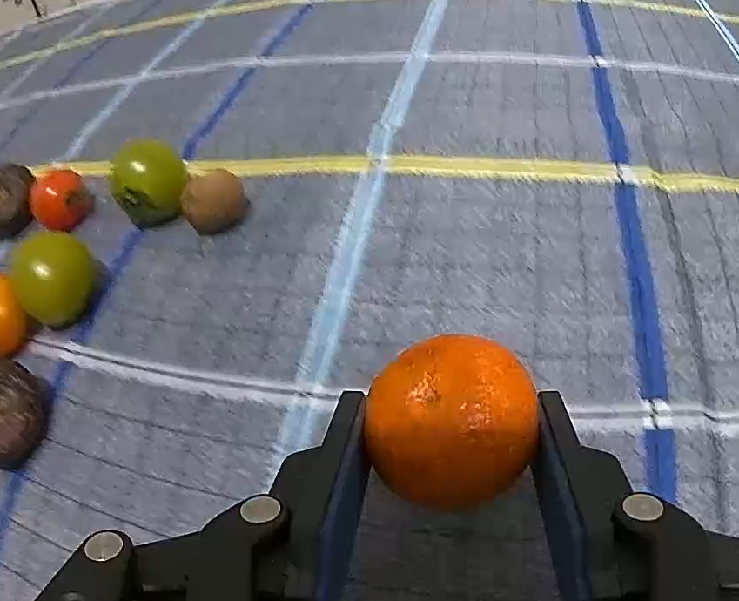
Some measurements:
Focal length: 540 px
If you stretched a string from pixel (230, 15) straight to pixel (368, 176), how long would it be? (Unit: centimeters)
Approx. 27.6 cm
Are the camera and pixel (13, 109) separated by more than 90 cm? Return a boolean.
False
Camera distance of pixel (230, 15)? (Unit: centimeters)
Approx. 39.2 cm
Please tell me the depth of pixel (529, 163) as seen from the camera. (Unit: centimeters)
Approx. 21.3 cm
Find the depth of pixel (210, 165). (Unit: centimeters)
Approx. 25.0 cm
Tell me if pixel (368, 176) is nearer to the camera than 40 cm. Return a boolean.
True
